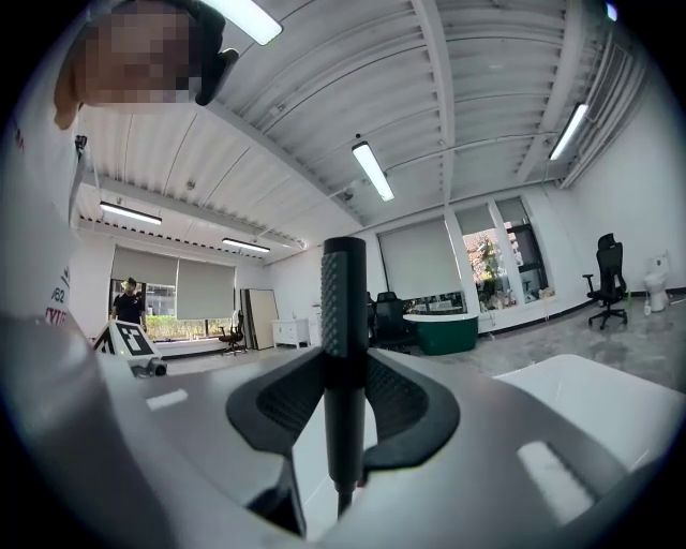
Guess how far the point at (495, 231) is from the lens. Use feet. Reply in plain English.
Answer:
The point at (495, 231) has a depth from the camera of 8.1 feet.
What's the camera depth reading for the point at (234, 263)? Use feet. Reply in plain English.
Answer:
The distance between the lens and the point at (234, 263) is 14.2 feet.
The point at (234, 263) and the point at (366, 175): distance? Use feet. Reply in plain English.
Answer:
The point at (234, 263) and the point at (366, 175) sit about 14.7 feet from each other.
